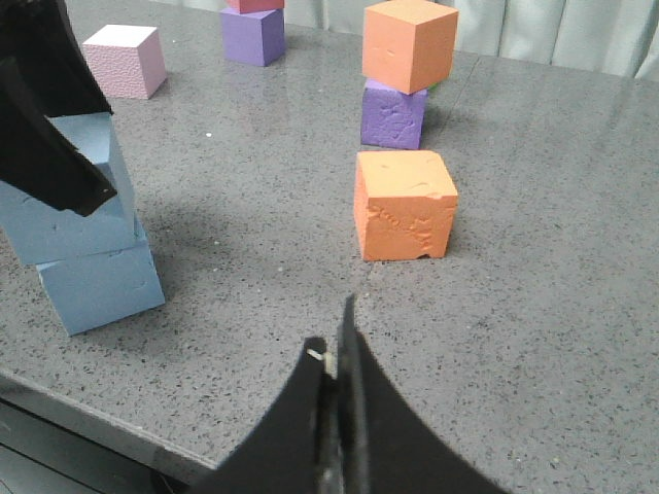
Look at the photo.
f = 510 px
Is the spot at (420, 163) nearer the camera than the spot at (570, 420), or is it the reverse?
spot at (570, 420)
Which is nearer in depth, the spot at (286, 414) or the spot at (472, 98)?
spot at (286, 414)
What distance is the spot at (134, 303) from the camera at in centimetres? Roughly is fine.
33
If I'm looking through this camera, how far away is the spot at (169, 201) in centimetres? Roughly is fine.
43
I want to know how far the spot at (494, 81) is from the camera. Report lengths in centimetres. Roughly is fine.
63
Estimate the true distance between the spot at (570, 420) and the spot at (286, 414). Report lengths in centimetres. Roughly is fine.
26
